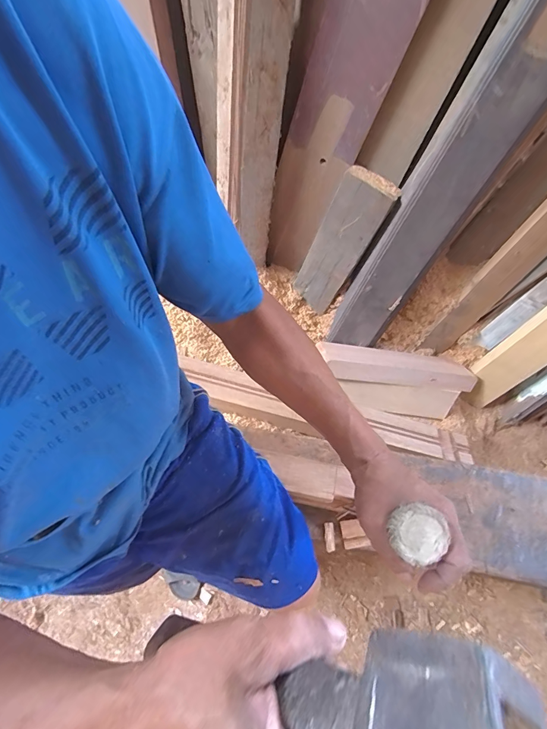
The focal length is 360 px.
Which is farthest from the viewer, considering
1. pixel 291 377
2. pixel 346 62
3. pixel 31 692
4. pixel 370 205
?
pixel 370 205

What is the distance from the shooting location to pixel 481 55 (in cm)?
56.9

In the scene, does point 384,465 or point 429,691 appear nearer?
point 429,691

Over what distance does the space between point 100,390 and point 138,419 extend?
0.055 m

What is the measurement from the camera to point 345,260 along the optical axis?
2.972 feet

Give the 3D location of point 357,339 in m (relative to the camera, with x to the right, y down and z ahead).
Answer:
(0.246, -0.072, 1.052)

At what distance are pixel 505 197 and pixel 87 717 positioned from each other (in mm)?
1027

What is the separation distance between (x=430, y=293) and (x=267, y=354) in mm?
759

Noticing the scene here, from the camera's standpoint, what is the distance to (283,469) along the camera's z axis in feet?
1.864

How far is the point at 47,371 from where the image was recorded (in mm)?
272

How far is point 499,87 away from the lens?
1.960 feet

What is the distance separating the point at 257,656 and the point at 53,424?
0.777ft

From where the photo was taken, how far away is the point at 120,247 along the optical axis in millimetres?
248

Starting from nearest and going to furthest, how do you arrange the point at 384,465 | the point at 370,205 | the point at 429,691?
the point at 429,691 → the point at 384,465 → the point at 370,205

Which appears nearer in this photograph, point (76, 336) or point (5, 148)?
point (5, 148)

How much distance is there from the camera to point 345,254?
2.939 ft

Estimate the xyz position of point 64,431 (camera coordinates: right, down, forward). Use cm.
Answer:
(-18.3, 5.9, 31.5)

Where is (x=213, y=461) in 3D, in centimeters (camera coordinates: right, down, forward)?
(-8.0, 12.9, 47.8)

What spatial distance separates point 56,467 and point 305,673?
0.263 m

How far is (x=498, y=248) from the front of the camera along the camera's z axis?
0.863m

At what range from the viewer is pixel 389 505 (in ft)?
1.066

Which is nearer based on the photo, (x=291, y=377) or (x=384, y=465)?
(x=384, y=465)

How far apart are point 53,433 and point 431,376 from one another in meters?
1.004
